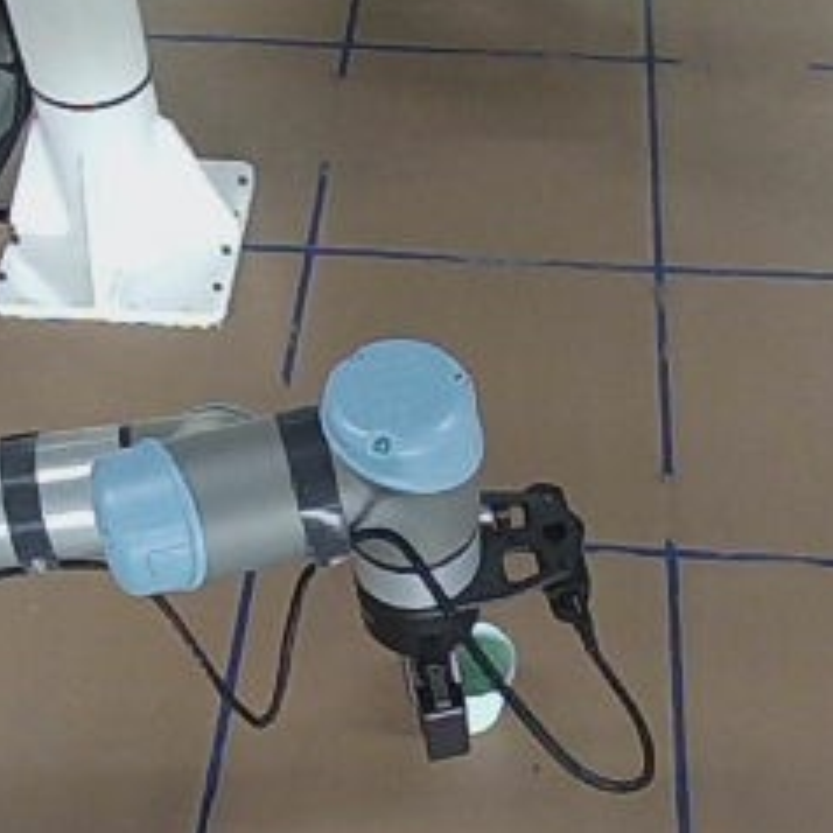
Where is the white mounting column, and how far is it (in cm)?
(106, 211), 135.9 cm
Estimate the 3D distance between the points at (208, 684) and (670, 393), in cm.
57.0
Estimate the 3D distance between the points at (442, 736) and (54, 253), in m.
0.91
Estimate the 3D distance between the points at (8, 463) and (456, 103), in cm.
109.0
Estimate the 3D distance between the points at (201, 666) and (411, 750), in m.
0.21
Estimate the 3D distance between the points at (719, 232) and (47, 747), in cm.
94.5
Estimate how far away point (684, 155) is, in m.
1.58
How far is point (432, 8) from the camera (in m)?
1.77
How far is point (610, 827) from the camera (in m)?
1.07
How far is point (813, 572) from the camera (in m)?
1.23
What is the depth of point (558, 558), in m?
0.75
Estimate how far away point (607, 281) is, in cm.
145.1
